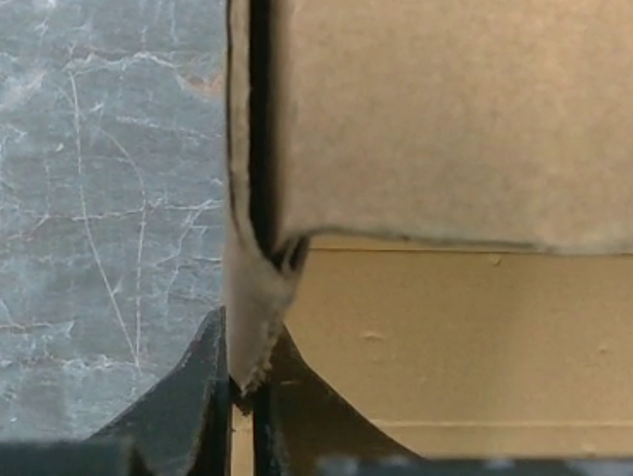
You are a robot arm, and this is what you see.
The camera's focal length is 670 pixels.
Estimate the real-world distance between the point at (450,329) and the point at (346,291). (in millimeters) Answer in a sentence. Going straight from the point at (450,329) to the point at (346,291) covers 39 mm.
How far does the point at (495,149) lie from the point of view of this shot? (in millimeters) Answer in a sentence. The picture puts the point at (495,149) at a depth of 80 mm.
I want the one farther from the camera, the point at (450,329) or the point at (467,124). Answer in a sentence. Seen from the camera, of the point at (450,329) and the point at (467,124) the further one is the point at (450,329).
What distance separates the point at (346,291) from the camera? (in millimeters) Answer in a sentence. The distance from the camera to the point at (346,291) is 232 mm.
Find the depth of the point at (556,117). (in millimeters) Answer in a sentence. The estimated depth of the point at (556,117) from the camera is 80 mm.
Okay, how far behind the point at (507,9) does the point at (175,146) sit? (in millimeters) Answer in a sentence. From the viewpoint, the point at (175,146) is farther than the point at (507,9) by approximately 190 mm.
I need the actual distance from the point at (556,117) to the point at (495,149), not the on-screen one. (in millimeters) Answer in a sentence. The distance from the point at (556,117) to the point at (495,149) is 8 mm.
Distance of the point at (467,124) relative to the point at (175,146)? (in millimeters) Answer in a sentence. The Euclidean distance from the point at (175,146) to the point at (467,124) measures 206 mm.
